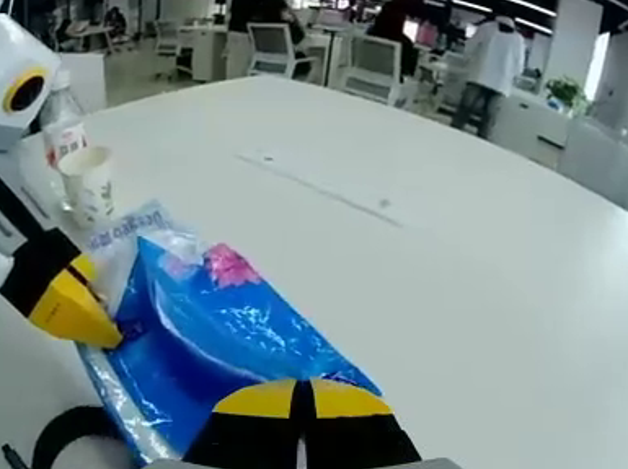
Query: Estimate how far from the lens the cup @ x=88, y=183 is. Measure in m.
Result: Roughly 0.302 m
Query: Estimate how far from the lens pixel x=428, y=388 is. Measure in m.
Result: Roughly 0.245 m
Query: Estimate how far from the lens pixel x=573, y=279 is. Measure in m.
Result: Roughly 0.387 m
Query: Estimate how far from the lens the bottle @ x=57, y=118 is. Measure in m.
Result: Roughly 0.297 m
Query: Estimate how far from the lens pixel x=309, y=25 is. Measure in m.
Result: Roughly 3.233 m
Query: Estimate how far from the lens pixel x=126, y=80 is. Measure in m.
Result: Roughly 3.961 m
